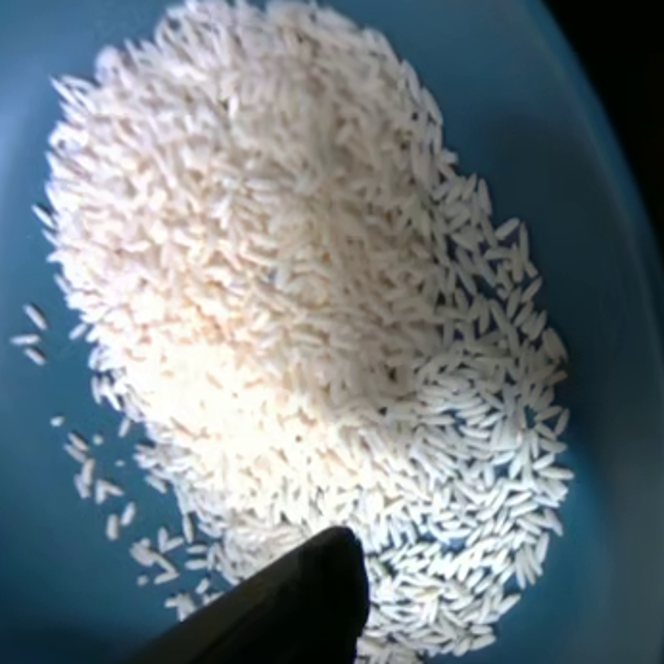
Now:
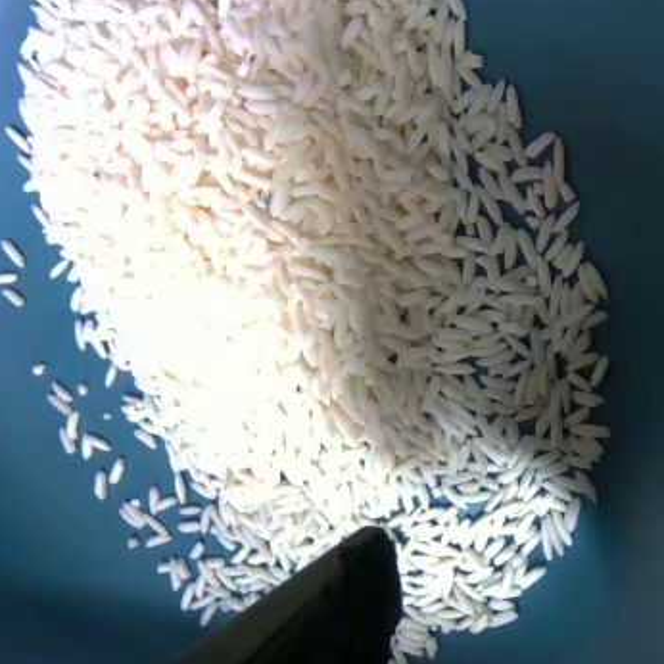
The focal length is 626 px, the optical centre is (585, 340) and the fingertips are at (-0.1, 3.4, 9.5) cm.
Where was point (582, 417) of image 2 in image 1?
[549, 461]
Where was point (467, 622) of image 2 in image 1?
[450, 646]
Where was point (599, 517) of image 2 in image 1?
[563, 547]
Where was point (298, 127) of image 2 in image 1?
[298, 213]
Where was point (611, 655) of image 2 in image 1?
out of view
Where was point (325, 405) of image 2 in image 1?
[322, 453]
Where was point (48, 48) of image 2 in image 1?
[75, 139]
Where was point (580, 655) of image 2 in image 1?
out of view
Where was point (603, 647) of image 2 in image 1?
out of view
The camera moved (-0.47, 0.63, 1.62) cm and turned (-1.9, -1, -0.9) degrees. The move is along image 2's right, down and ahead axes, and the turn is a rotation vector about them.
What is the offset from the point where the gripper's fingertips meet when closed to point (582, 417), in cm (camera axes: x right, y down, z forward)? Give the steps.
In image 1: (549, 461)
Lens distortion: small
Without the rotation = (549, 461) rotated by (1.9, 1, 0.9) degrees = (558, 439)
Shift in x = 558 - 582 = -24 px
Pixels from centre = 558 - 585 = -27 px
Depth = (focal length * move right - pixels from centre * move ahead) / shift = (626 * (-0.47) - (-27) * 1.62) / (-24) = (-294.22 - (-43.74)) / (-24) = -250.48 / (-24) = 10.4 cm
Right of the camera = (x - centre x) * depth / focal length = (582 - 585) * 10.4 / 626 = 0.0 cm
Down from the camera = (y - centre y) * depth / focal length = (417 - 340) * 10.4 / 626 = 1.3 cm
Offset = (right, down, depth) - fingertips = (0.0, 1.3, 10.4) - (-0.1, 3.4, 9.5) = (0.1, -2.1, 0.9) cm
Between the fingers? no
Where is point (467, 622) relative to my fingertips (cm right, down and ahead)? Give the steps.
In image 1: (450, 646)
Lens distortion: small
Without the rotation = (450, 646) rotated by (1.9, 1, 0.9) degrees = (459, 618)
Shift in x = 459 - 467 = -8 px, too small to triangulate
Depth by eye: about 11.9 cm
Right of the camera = (x - centre x) * depth / focal length = (467 - 585) * 11.9 / 626 = -2.2 cm
Down from the camera = (y - centre y) * depth / focal length = (622 - 340) * 11.9 / 626 = 5.4 cm
Offset = (right, down, depth) - fingertips = (-2.2, 5.4, 11.9) - (-0.1, 3.4, 9.5) = (-2.1, 2.0, 2.4) cm
Between the fingers? no
